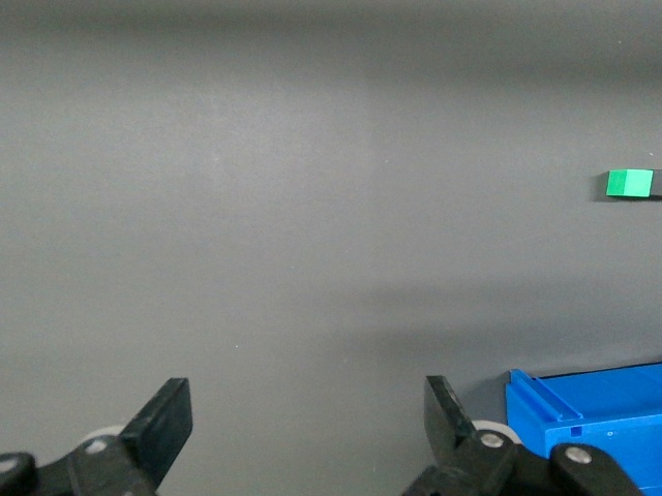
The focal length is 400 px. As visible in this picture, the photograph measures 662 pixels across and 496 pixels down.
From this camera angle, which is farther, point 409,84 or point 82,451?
point 409,84

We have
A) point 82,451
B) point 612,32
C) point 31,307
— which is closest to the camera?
point 82,451

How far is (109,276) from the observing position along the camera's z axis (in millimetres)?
567

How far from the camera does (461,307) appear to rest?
583 millimetres

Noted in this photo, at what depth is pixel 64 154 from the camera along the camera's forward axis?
0.54m

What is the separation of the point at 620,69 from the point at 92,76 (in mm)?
710

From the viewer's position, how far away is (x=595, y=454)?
0.10 m

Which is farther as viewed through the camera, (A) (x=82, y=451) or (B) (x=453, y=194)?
(B) (x=453, y=194)

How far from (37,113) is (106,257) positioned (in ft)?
0.69

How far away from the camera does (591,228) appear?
57.0cm

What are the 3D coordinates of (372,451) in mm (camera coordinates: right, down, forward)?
(59, 305, 612)

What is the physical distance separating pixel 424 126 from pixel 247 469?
572 millimetres

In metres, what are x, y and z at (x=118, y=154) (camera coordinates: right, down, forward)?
(-0.295, -0.134, 0.543)

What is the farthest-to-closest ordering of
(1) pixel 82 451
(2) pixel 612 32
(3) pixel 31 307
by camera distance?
(3) pixel 31 307, (2) pixel 612 32, (1) pixel 82 451

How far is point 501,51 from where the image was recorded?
1.750 feet

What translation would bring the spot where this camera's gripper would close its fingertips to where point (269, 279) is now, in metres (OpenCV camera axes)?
(-0.082, -0.024, 0.408)

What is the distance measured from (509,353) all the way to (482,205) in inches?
8.92

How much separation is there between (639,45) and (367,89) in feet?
1.22

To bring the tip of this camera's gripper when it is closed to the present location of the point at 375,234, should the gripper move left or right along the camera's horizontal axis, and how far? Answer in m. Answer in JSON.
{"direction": "right", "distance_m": 0.069}

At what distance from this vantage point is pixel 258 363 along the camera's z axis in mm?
589

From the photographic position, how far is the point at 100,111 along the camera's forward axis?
0.54 meters

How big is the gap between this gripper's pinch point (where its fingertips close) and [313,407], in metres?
0.47

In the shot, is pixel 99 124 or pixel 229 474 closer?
pixel 99 124

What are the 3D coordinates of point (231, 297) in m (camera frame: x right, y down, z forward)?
(-0.148, 0.064, 0.575)

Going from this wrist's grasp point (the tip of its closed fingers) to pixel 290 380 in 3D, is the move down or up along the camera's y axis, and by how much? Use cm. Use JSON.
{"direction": "down", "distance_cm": 12.8}

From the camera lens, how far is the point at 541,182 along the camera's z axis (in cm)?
56.0

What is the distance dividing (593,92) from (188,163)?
1.844 feet
